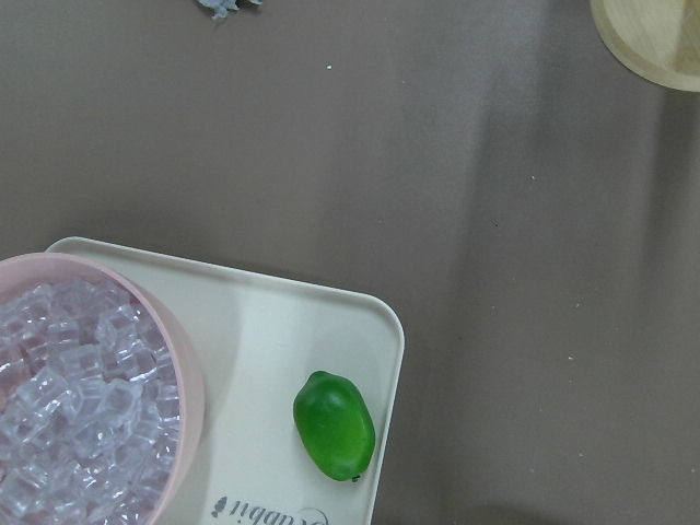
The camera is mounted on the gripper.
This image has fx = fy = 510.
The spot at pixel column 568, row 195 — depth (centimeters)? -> 36.2
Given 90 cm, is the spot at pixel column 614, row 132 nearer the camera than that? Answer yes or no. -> yes
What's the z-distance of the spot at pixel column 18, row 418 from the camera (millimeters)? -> 339
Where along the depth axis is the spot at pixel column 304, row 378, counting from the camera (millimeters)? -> 375
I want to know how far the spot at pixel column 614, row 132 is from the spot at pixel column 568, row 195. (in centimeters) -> 5.6
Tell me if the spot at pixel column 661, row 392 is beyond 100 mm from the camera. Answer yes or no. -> yes
